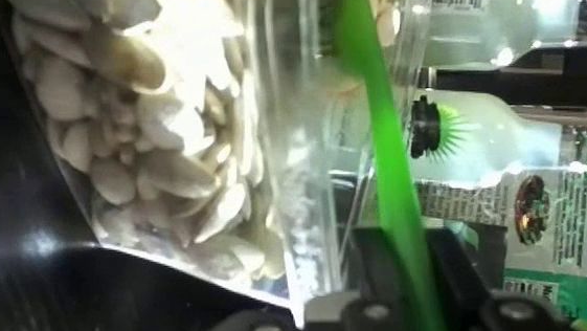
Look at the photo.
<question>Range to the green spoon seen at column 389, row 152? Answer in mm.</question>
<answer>approx. 171 millimetres</answer>
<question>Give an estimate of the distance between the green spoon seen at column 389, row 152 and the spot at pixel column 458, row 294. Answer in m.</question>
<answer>approx. 0.043 metres</answer>
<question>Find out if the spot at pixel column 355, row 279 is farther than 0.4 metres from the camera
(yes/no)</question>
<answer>no</answer>
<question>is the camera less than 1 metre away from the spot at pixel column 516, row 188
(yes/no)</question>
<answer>yes</answer>
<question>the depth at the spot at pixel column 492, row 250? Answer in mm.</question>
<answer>approx. 375 millimetres</answer>
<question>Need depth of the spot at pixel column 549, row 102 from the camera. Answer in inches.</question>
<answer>approx. 36.8 inches</answer>
